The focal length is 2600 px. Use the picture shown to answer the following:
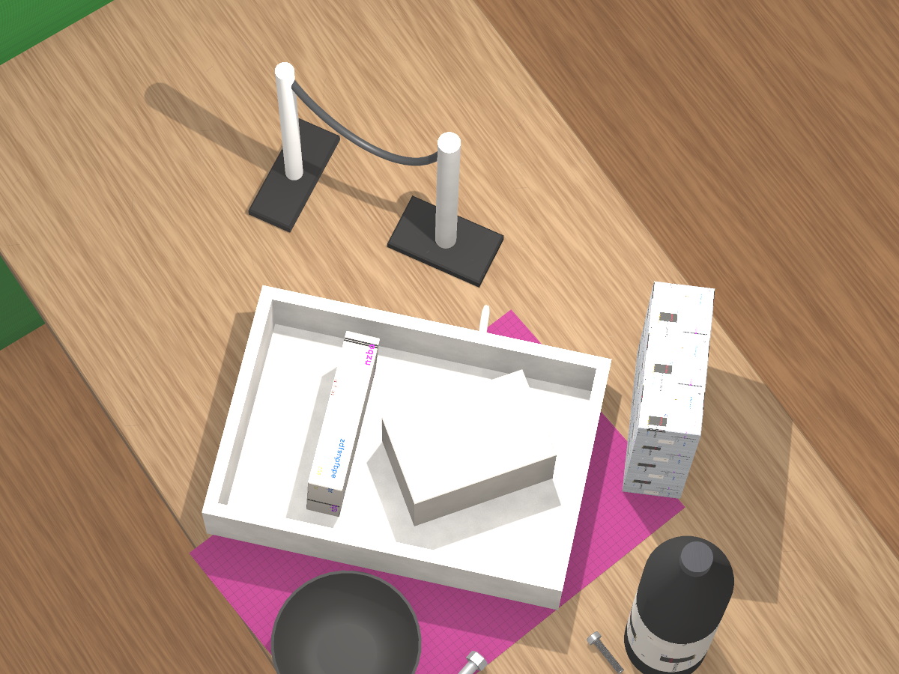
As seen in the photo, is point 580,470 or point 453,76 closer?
point 580,470

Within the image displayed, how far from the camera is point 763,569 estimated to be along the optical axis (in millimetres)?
2745

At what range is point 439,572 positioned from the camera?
2.691 m

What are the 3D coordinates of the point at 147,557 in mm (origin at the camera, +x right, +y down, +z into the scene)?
(-406, 297, 3499)

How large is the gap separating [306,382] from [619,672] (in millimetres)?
462

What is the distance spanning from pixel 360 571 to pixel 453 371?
25.9 cm

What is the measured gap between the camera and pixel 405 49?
2959 mm

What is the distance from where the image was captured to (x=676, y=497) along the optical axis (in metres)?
2.768

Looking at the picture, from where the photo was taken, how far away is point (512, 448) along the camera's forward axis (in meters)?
2.701

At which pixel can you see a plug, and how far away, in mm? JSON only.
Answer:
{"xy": [484, 319], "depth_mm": 2831}

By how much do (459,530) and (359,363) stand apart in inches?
8.23

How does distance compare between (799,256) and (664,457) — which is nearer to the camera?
(664,457)

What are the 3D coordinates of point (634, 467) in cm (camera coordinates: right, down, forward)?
(19.2, 13.6, 269.3)

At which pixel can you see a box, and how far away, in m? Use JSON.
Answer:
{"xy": [668, 389], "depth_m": 2.591}

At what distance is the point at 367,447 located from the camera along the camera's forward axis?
2.784 m

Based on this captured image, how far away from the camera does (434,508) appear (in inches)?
106.98

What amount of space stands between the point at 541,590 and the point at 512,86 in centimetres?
61.1

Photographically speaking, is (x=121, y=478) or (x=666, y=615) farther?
(x=121, y=478)

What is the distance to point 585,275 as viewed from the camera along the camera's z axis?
9.391ft
